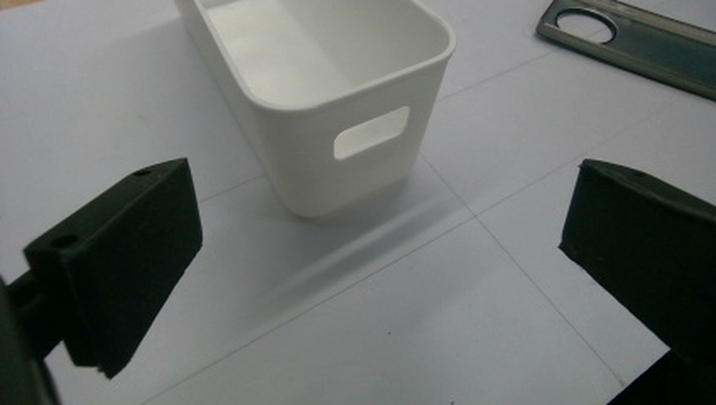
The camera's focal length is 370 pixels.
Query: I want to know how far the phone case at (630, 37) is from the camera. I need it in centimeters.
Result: 32 centimeters
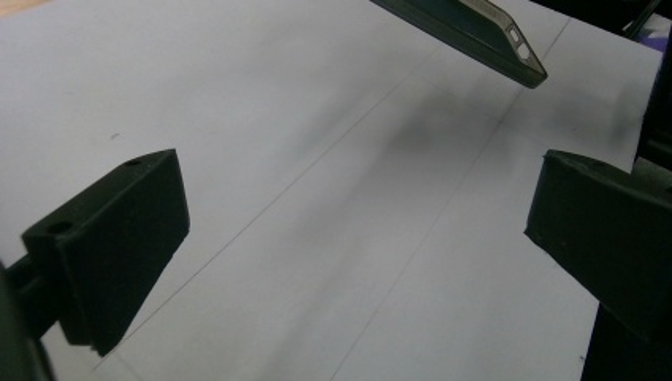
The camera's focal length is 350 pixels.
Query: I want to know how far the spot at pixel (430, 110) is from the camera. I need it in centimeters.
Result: 30 centimeters
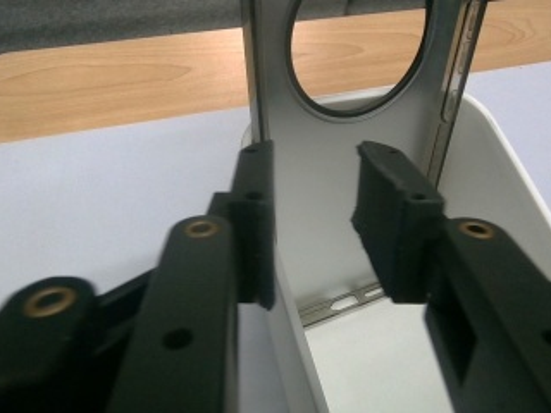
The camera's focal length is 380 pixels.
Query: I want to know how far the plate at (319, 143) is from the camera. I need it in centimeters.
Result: 14 centimeters
